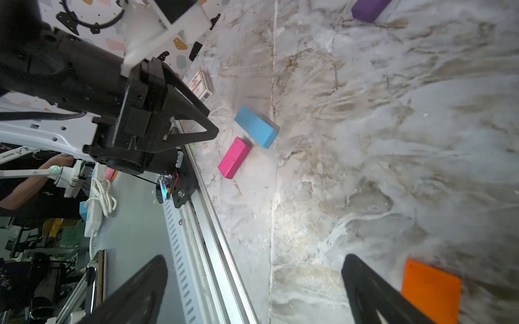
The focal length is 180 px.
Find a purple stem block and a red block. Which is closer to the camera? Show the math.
Purple stem block: pixel (365, 14), depth: about 21.4 cm
Red block: pixel (238, 151), depth: about 28.2 cm
Depths: 21.4 < 28.2
Closer to the camera: purple stem block
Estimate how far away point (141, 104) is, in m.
0.16
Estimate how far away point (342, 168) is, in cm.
19.8
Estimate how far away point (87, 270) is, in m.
0.53
